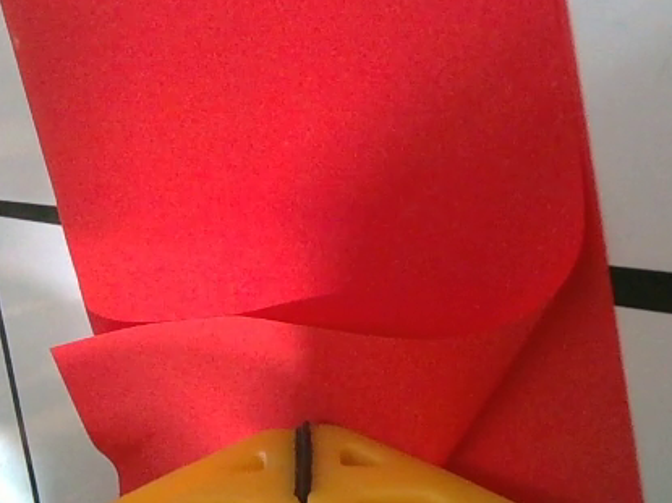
What is the depth value of the point at 256,291?
[A] 4.5 cm
[B] 9.6 cm
[C] 1.0 cm
[D] 2.1 cm
Answer: B
Can you tell if the point at 85,346 is closer to the camera than the point at 656,369?
[A] Yes
[B] No
Answer: B
What's the range from the camera to the point at 481,372?
[A] 34.3 cm
[B] 73.3 cm
[C] 16.1 cm
[D] 7.5 cm
Answer: D
How far off is the point at 101,180 from whoever took this picture?
[A] 16.1 cm
[B] 11.4 cm
Answer: B
The point at 15,277 or the point at 68,214: which one is nearer the camera?
[A] the point at 15,277
[B] the point at 68,214
Answer: B
